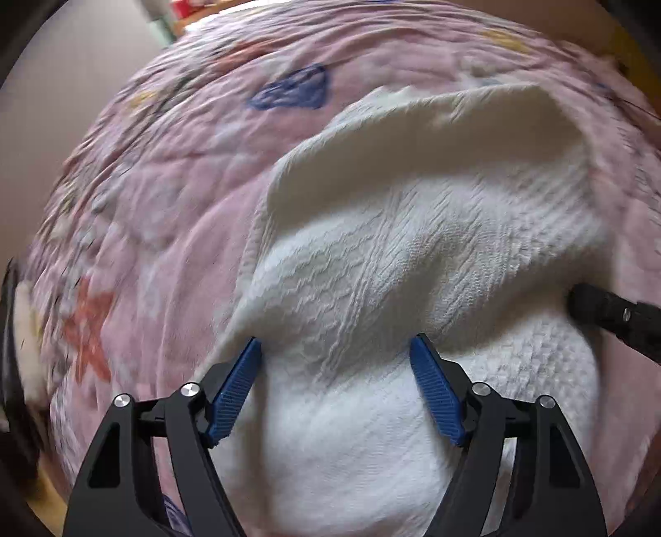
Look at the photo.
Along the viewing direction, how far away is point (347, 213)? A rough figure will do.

Roughly 0.13 m from the viewpoint.

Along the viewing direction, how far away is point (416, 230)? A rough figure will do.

Roughly 0.11 m from the viewpoint.

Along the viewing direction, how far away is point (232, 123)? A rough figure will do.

Roughly 0.25 m from the viewpoint.

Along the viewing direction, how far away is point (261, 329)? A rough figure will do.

Roughly 0.12 m from the viewpoint.

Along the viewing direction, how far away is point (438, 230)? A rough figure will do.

Roughly 0.11 m from the viewpoint.

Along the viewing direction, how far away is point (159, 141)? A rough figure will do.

Roughly 0.27 m from the viewpoint.

